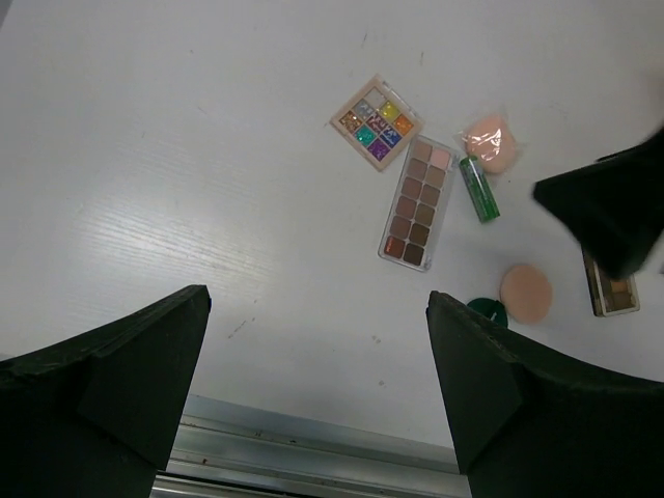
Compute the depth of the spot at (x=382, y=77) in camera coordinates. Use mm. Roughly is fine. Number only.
413
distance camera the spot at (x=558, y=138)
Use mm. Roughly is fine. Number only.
453
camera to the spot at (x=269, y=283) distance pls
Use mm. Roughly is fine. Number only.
367
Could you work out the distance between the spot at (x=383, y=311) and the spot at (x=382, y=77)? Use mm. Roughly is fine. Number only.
236
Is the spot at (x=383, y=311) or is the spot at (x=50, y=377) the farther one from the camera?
spot at (x=383, y=311)
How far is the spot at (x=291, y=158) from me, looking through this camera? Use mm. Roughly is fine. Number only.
383
